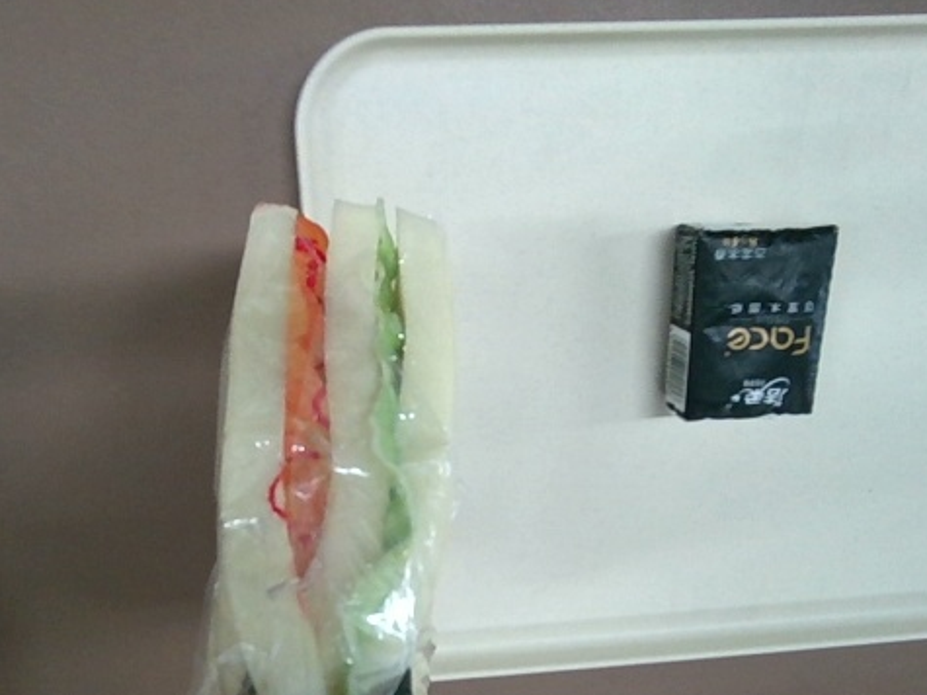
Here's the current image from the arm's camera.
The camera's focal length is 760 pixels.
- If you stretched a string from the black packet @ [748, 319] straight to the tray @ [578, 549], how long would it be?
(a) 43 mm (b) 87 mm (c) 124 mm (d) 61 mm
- c
